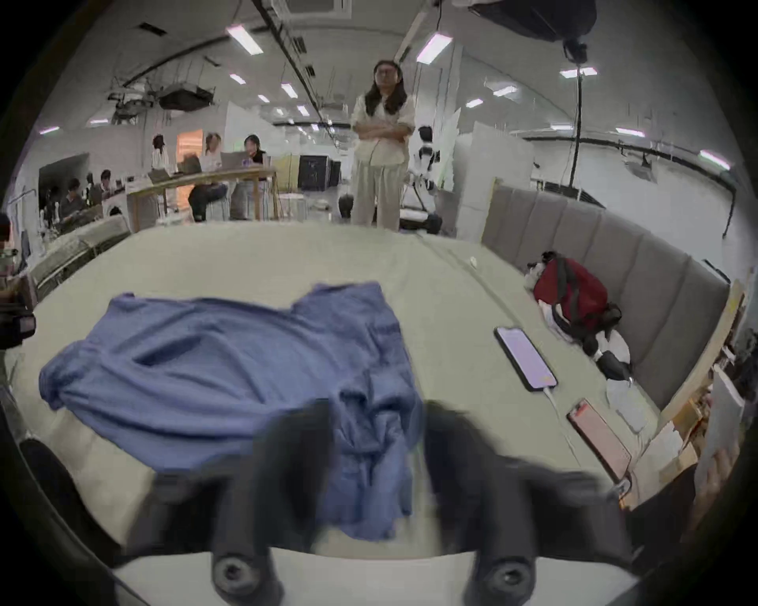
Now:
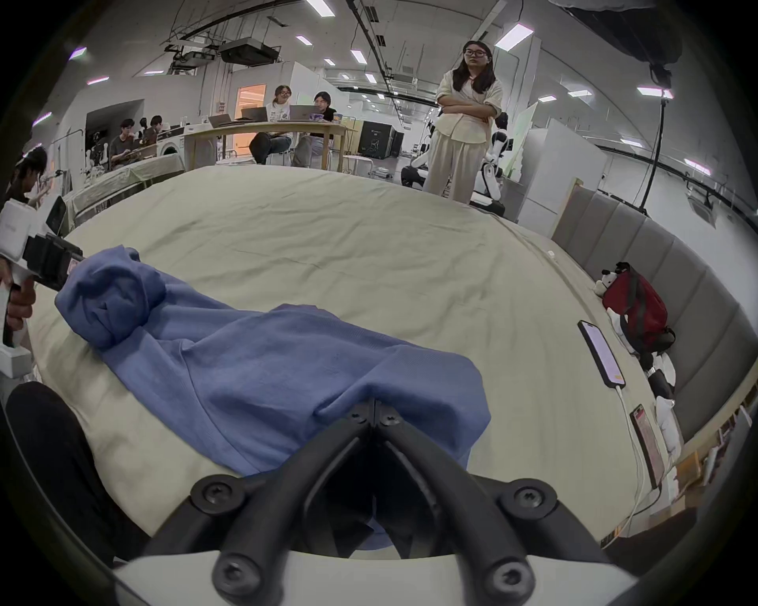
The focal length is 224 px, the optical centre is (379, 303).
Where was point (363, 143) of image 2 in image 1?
[302, 177]
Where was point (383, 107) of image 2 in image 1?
[319, 137]
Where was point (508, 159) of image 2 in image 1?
[439, 170]
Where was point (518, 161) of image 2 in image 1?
[449, 170]
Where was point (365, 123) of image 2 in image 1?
[301, 157]
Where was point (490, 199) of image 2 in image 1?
[426, 213]
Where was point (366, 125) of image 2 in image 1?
[303, 159]
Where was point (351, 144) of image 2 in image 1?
[290, 180]
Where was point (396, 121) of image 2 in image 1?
[332, 150]
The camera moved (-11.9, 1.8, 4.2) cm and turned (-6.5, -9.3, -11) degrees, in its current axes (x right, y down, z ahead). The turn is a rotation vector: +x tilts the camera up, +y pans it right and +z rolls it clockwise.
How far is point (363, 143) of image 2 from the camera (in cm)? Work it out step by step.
Same point in image 1: (302, 177)
Lens distortion: too large to triangulate
Depth by eye ≈ 606.1 cm
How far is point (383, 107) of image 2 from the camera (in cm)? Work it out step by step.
Same point in image 1: (319, 137)
Lens distortion: too large to triangulate
Depth by eye ≈ 537.8 cm
